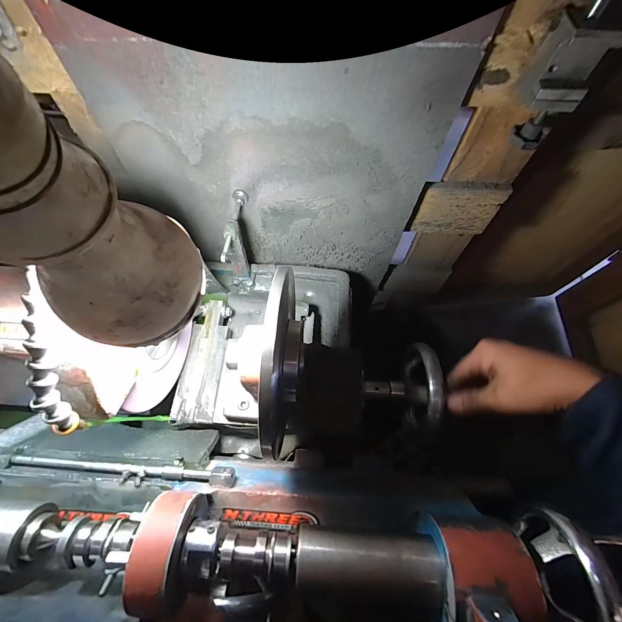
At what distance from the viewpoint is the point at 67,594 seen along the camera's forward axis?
0.824ft

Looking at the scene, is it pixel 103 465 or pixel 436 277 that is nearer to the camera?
pixel 103 465

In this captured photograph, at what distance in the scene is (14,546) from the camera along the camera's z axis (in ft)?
0.779

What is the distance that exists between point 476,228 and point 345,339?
1.028 ft

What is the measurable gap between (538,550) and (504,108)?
0.460m

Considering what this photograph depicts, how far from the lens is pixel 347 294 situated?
21.69 inches

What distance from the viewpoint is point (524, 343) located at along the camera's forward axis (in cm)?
112.1

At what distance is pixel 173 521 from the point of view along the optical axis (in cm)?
23.6

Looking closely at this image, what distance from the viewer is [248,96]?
366 millimetres

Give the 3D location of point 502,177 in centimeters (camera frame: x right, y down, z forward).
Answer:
(28.8, -20.2, 47.6)

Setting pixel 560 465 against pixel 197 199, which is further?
pixel 197 199

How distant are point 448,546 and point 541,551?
0.076 metres

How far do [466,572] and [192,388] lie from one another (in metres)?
0.329

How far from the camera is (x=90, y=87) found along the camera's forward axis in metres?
0.362

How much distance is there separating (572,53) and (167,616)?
0.589 m

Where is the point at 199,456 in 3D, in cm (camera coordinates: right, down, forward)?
(-12.2, 15.9, 33.7)

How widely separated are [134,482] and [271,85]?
0.441 metres

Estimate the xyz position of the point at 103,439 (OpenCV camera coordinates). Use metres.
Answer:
(-0.244, 0.151, 0.361)

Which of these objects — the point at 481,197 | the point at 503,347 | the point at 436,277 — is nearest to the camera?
the point at 503,347

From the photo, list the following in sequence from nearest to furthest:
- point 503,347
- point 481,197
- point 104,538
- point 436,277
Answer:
point 104,538
point 503,347
point 481,197
point 436,277

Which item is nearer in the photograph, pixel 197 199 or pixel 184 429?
pixel 184 429

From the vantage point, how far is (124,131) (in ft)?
1.342

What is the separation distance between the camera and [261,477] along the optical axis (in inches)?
12.61
